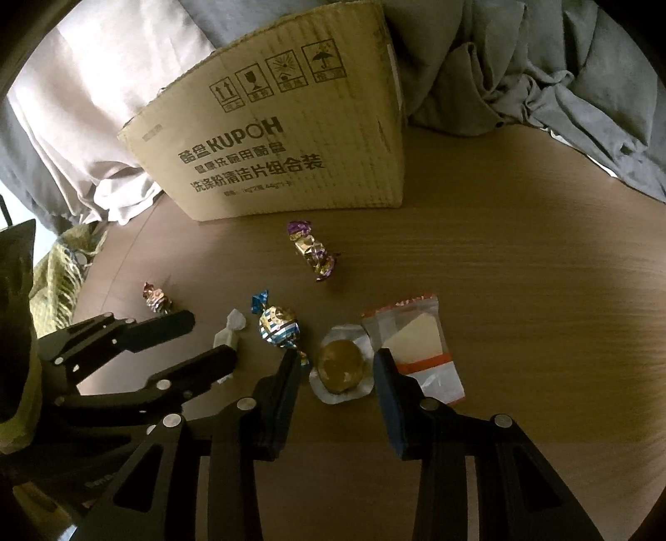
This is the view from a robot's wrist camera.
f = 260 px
If you measured from the camera, would the purple-and-gold foil-wrapped candy @ <322, 261> or the round brown sweet be closer?
Answer: round brown sweet
How far apart, point to point, are the round brown sweet @ <341, 359> and the cardboard box @ <290, 119>? Answer in cm. Just the number.
Answer: 14
